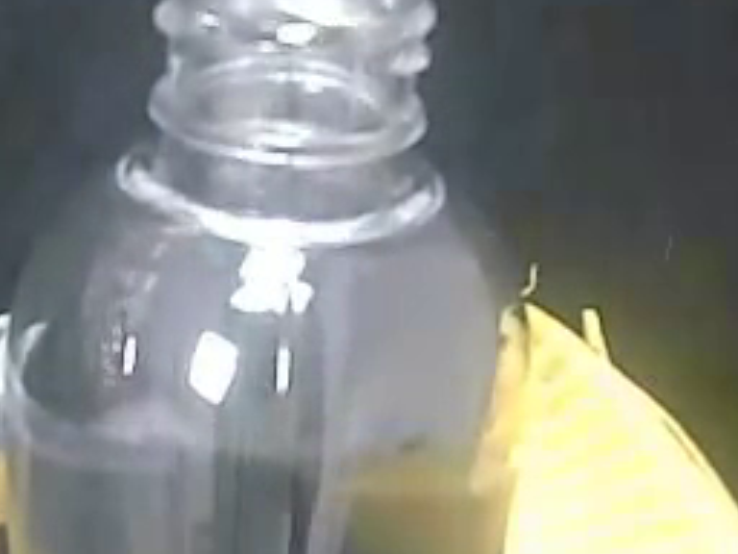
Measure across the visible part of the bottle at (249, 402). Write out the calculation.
Actual size: about 3.9 cm
Edges: (10, 402), (491, 402)
Apparent size = 491 - 10 = 481 px
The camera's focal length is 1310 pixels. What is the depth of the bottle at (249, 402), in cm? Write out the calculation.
Distance = focal length * actual size / apparent size = 1310 * 3.9 / 481 = 10.6 cm
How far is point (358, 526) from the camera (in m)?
0.097
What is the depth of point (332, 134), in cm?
10.4
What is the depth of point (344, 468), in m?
0.096
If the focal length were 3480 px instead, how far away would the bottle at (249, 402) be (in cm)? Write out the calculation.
Distance = focal length * actual size / apparent size = 3480 * 3.9 / 481 = 28.2 cm
